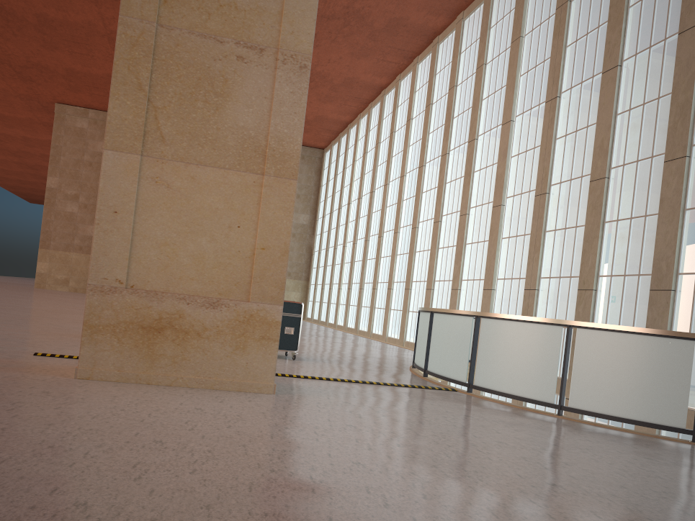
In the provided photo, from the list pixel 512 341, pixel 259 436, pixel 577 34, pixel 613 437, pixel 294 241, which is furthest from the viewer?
pixel 294 241

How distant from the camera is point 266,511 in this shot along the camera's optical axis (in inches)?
179

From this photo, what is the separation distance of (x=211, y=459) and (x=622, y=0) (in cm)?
2032

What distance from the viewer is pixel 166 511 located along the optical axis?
431 cm

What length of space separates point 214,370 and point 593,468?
5.73 meters

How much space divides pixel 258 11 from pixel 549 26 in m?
17.9

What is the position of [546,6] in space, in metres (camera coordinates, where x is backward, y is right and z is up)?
(-25.53, 7.72, 9.83)

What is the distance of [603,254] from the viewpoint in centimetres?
1973

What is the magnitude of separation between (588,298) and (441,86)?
63.1 ft

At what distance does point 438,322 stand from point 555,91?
489 inches

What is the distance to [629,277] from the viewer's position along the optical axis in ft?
60.4

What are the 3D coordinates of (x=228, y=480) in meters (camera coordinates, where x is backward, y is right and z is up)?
(-5.21, -0.99, -1.84)

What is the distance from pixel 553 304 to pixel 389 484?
17662mm

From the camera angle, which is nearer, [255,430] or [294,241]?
[255,430]

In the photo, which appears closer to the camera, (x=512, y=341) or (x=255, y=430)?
(x=255, y=430)

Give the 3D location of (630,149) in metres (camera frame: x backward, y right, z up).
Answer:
(-19.29, 8.41, 3.29)

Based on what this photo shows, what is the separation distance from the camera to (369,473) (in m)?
5.94

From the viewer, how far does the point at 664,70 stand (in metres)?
18.4

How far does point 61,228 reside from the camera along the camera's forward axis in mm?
59709

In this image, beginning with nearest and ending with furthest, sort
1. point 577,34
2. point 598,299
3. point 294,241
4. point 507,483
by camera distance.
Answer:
point 507,483 < point 598,299 < point 577,34 < point 294,241

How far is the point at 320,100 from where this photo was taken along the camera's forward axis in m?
50.6

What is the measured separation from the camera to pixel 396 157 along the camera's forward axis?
42.0 meters

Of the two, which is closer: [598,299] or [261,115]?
[261,115]
